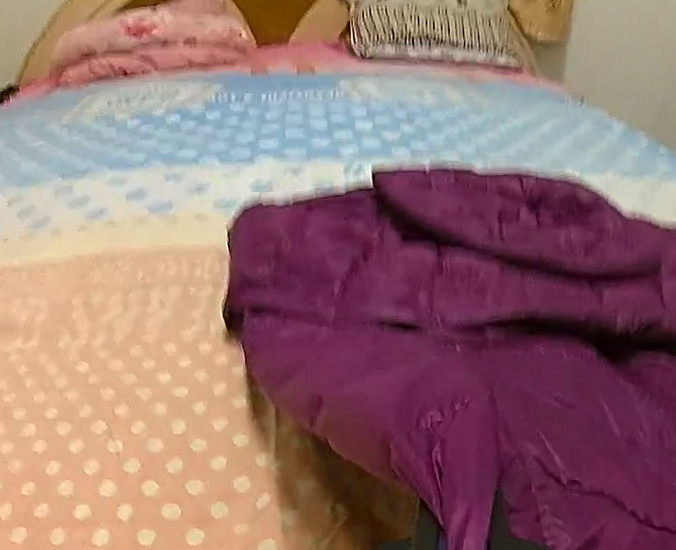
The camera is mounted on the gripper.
Operator: How far off is the point at [278, 155] from whoever took this picture?
Robot: 73.7 cm
Operator: The point at [485, 306] and the point at [566, 79]: which is further from the camera?
Robot: The point at [566, 79]
Operator: How far off is the point at [98, 191] from whoever took this picture?
Robot: 63.8 cm
